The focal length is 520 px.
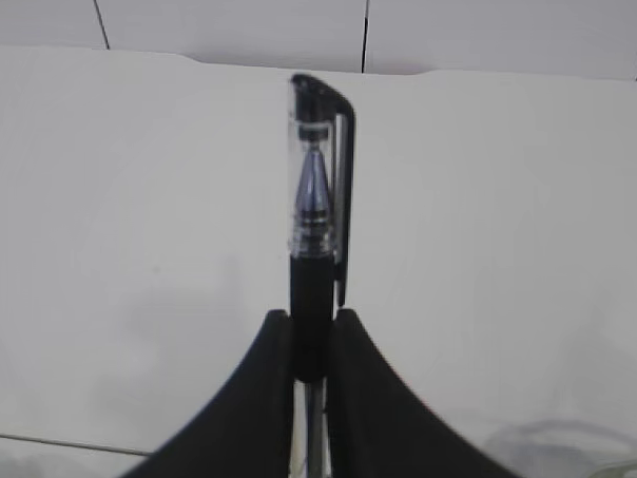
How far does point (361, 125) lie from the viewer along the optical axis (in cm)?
66.7

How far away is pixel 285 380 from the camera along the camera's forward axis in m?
0.09

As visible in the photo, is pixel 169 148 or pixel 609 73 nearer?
pixel 169 148

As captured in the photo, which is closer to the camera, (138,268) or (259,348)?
(259,348)

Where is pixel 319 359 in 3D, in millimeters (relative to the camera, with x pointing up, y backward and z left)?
(-26, -115, 0)

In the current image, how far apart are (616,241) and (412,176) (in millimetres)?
215

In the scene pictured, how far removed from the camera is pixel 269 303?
0.47 m

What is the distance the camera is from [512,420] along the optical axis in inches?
15.76

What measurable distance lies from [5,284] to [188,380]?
208 millimetres

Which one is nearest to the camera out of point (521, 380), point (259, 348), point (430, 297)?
point (259, 348)

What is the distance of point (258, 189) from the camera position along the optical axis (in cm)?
57.7

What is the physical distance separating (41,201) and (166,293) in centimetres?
20.3

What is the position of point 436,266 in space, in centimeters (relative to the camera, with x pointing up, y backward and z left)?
(-2.6, -50.4, -11.4)

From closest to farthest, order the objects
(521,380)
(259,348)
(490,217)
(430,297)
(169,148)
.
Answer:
(259,348), (521,380), (430,297), (490,217), (169,148)

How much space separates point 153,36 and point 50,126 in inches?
8.57

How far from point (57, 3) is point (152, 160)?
0.34 meters

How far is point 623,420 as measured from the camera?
15.76 inches

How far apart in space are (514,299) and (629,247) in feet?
0.47

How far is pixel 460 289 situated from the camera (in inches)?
19.08

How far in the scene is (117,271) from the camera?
0.49 metres

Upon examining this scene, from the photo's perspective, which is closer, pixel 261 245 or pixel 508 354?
pixel 508 354

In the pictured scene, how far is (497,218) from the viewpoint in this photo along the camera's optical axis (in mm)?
550

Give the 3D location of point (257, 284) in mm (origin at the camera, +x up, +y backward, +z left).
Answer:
(-42, -485, 57)
